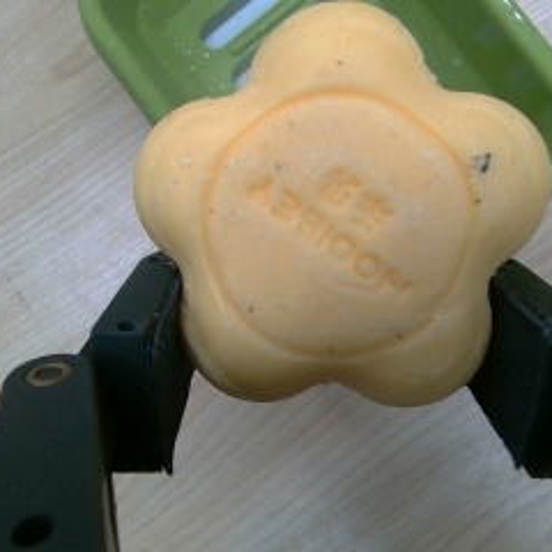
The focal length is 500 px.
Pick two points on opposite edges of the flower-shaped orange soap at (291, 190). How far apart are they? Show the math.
True span ≈ 6.0 cm
Endpoints: (182, 108), (486, 338)
Span in the image = √((486 − 182)² + (338 − 108)²) = 381 px
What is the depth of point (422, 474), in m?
0.166
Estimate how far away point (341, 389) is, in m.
0.167
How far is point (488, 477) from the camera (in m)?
0.164
